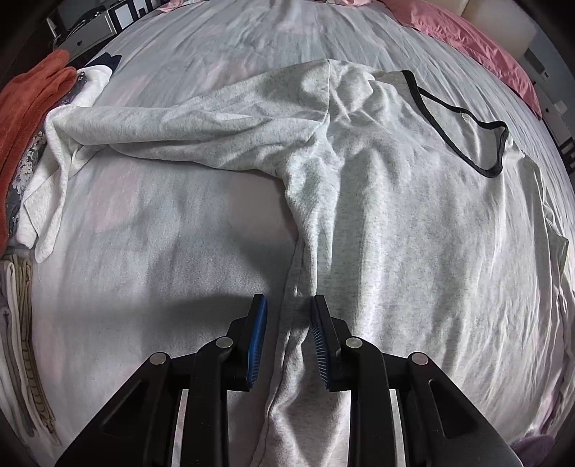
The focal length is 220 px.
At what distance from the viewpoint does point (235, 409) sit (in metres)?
0.110

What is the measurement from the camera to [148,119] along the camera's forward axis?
0.127m

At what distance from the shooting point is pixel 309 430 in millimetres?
102

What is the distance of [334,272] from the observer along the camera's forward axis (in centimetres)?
13.3

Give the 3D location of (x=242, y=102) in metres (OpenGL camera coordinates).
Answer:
(-0.043, 0.133, -0.174)

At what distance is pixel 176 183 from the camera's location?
0.488 feet

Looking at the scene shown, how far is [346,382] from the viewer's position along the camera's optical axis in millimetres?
65

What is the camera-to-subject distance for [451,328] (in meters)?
0.125

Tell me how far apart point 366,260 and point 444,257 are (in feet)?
0.244

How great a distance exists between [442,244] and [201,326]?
18.5cm

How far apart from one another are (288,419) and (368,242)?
12.5 cm

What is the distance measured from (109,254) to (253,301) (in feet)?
0.411

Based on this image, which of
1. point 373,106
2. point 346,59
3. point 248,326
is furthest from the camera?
point 346,59

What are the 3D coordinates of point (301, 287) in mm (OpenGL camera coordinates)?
(8, -26, -128)

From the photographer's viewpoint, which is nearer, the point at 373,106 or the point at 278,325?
the point at 278,325

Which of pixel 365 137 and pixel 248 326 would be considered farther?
pixel 365 137

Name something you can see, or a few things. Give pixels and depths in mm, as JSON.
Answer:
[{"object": "grey long-sleeved shirt", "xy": [395, 216], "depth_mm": 147}, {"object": "bed", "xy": [143, 252], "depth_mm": 134}]

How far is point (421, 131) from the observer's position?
17.8 cm
